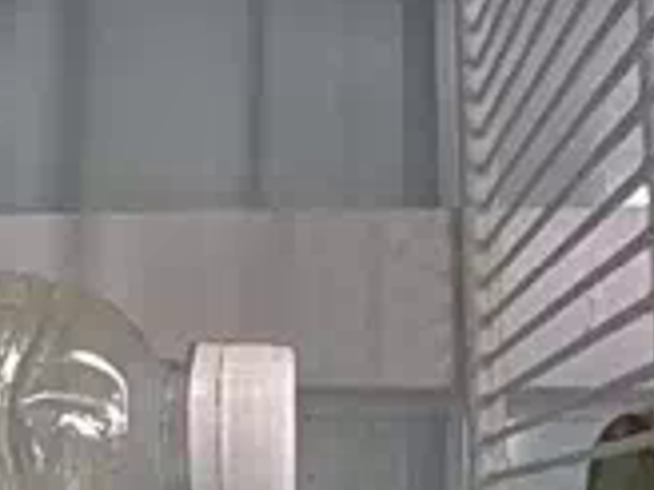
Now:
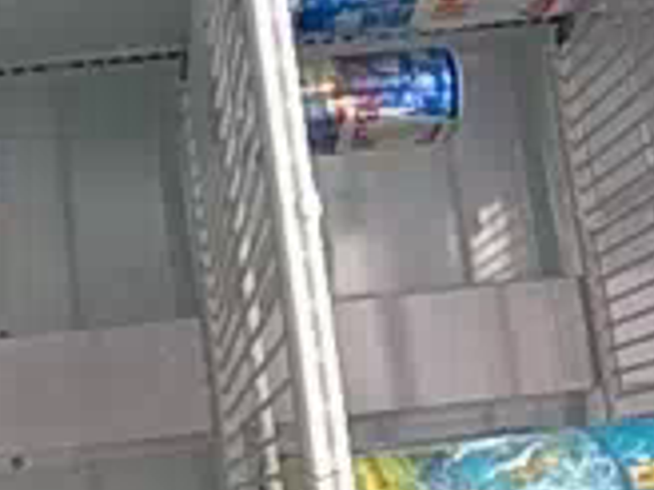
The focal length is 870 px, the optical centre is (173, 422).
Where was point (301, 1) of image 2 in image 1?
out of view
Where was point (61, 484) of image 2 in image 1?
hidden
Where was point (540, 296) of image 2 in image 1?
out of view
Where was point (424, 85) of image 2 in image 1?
out of view
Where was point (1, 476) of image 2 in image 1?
hidden
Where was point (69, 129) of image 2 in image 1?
out of view
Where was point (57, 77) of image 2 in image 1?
out of view
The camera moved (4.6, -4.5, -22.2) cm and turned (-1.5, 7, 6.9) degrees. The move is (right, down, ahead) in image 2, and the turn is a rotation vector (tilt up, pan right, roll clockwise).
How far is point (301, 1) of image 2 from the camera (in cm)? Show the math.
Same point in image 1: out of view, so can't triangulate
Estimated depth ~ 33.9 cm
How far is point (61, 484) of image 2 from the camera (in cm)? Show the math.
Same point in image 1: hidden, so can't triangulate
Estimated depth ~ 63.3 cm
